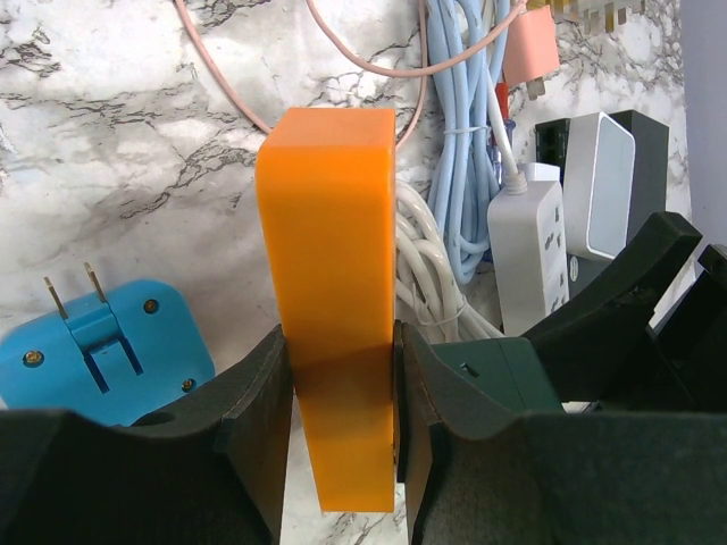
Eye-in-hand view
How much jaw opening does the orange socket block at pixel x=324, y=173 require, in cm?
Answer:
Something like 3.0 cm.
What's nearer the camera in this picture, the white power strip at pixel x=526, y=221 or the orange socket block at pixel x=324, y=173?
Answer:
The orange socket block is in front.
